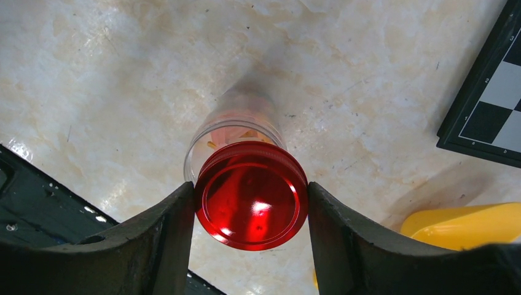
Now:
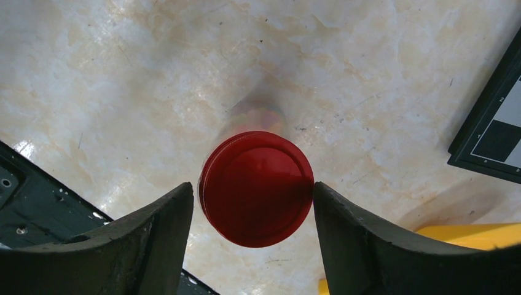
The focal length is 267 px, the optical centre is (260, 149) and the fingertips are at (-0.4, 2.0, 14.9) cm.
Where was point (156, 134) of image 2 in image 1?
[146, 124]
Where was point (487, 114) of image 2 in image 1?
[473, 95]
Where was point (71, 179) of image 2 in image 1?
[61, 173]
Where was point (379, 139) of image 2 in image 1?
[369, 124]
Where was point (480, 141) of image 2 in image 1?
[467, 123]
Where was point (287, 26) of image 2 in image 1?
[273, 11]
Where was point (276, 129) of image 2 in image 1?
[266, 116]
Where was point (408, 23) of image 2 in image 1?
[393, 6]
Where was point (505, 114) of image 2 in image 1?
[491, 96]
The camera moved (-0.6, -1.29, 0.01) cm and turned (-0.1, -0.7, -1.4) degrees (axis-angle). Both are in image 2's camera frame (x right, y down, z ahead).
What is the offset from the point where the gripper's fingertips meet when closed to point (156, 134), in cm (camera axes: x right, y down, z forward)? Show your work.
Same point in image 1: (146, 124)
Lens distortion: small
With the camera's turn undone = (146, 124) rotated by (0.1, 0.7, 1.4) degrees = (150, 121)
Parallax in y = 121 − 134 = -13 px
Pixels from centre = 121 − 149 = -28 px
Depth = (focal length × move down − pixels from centre × move ahead) / parallax = (267 × (-1.29) − (-28) × 0.01) / (-13) = (-344.43 − (-0.28)) / (-13) = -344.15 / (-13) = 26.5 cm
Right of the camera = (x − centre x) × depth / focal length = (156 − 260) × 26.5 / 267 = -10.3 cm
Down from the camera = (y − centre y) × depth / focal length = (134 − 149) × 26.5 / 267 = -1.5 cm
From the fingertips = (right, down, depth) − fingertips = (-10.3, -1.5, 26.5) − (-0.4, 2.0, 14.9) = (-9.9, -3.5, 11.6) cm
Between the fingers? no
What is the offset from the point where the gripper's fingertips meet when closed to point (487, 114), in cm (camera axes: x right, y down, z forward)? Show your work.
Same point in image 1: (473, 95)
Lens distortion: small
With the camera's turn undone = (473, 95) rotated by (0.1, 0.7, 1.4) degrees = (480, 99)
Parallax in y = 99 − 114 = -15 px
Pixels from centre = 99 − 149 = -50 px
Depth = (focal length × move down − pixels from centre × move ahead) / parallax = (267 × (-1.29) − (-50) × 0.01) / (-15) = (-344.43 − (-0.5)) / (-15) = -343.93 / (-15) = 22.9 cm
Right of the camera ≈ 19.8 cm
Down from the camera ≈ -3.1 cm
From the fingertips = (right, down, depth) − fingertips = (19.8, -3.1, 22.9) − (-0.4, 2.0, 14.9) = (20.2, -5.1, 8.0) cm
Between the fingers? no
